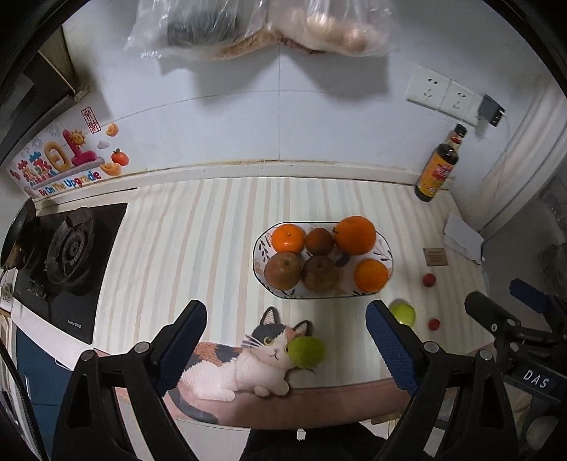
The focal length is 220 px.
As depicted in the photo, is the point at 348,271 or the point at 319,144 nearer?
the point at 348,271

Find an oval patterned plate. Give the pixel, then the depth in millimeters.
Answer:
(384, 250), 415 millimeters

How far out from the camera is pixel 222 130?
420 mm

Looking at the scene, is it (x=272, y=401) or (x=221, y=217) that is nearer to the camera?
(x=272, y=401)

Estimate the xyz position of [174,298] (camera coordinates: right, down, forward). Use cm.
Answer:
(-22.0, 11.3, 38.5)

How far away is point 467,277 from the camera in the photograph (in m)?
0.40

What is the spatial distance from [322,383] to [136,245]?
0.50 metres

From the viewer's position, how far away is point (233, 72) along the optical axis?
30.1 cm

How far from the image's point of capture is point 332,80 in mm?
318

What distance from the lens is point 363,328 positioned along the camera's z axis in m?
0.36

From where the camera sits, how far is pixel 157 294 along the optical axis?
38.6cm

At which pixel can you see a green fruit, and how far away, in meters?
(306, 352), 0.302 meters

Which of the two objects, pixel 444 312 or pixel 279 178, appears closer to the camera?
pixel 444 312

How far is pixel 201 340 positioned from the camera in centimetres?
34.7

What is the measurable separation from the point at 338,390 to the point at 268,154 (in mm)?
518

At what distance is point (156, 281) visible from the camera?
1.310ft

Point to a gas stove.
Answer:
(67,252)

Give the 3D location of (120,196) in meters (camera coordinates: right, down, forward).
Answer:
(-0.500, -0.136, 0.513)

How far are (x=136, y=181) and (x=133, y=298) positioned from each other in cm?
34.2

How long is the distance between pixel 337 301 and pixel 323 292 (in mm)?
41

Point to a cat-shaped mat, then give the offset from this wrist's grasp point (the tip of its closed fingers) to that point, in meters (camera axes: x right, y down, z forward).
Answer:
(244, 358), offset (-0.069, 0.169, 0.205)
